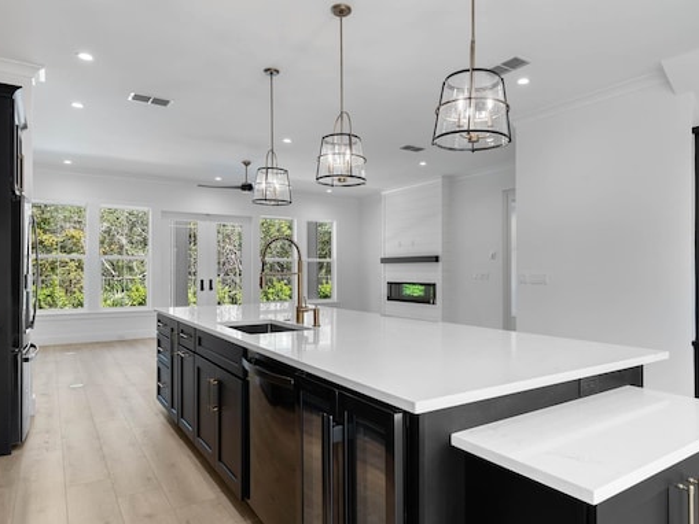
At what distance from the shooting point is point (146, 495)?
2526 millimetres

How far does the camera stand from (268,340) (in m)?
2.19

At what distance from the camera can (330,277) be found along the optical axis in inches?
410

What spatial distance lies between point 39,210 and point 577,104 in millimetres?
7661

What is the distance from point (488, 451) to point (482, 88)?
64.2 inches

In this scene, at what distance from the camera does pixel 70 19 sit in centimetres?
312

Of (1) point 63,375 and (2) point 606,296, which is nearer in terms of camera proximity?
(2) point 606,296

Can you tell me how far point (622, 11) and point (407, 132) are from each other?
287cm

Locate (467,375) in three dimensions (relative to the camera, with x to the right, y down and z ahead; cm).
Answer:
(39, 37, 153)

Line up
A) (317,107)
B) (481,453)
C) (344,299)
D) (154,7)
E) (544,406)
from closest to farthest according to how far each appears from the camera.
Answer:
(481,453) → (544,406) → (154,7) → (317,107) → (344,299)

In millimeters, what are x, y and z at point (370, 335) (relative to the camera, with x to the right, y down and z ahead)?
(108, 380, 2434)

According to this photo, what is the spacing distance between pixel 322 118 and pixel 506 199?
3726 mm

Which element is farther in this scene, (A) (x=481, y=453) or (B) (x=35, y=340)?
(B) (x=35, y=340)

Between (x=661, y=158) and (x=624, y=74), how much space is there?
76 cm

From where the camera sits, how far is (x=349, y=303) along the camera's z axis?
10619mm

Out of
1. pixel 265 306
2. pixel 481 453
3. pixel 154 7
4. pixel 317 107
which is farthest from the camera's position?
pixel 317 107

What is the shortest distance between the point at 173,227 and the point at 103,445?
5.80 meters

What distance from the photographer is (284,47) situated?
137 inches

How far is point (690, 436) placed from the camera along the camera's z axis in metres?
1.29

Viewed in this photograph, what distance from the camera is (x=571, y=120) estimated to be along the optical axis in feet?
14.9

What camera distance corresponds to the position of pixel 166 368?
367cm

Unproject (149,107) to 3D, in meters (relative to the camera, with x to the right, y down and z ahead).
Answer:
(-2.01, -1.55, 4.80)

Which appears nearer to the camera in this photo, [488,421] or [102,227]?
[488,421]
